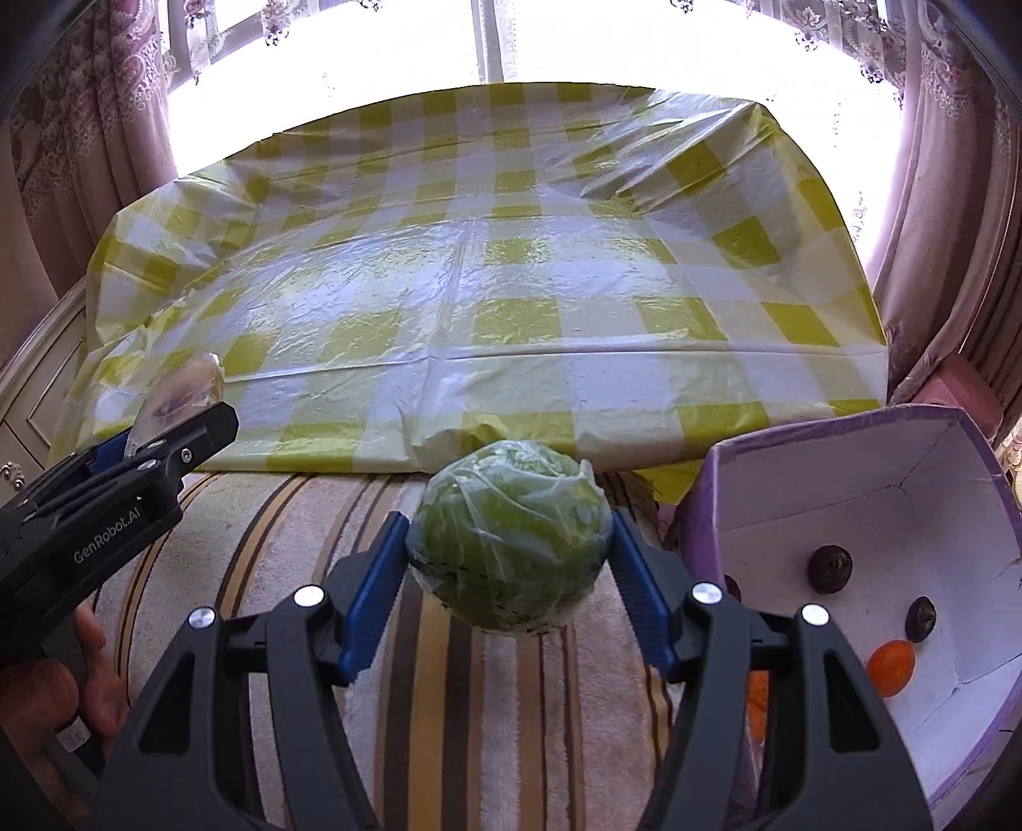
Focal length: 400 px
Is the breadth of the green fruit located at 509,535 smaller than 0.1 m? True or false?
True.

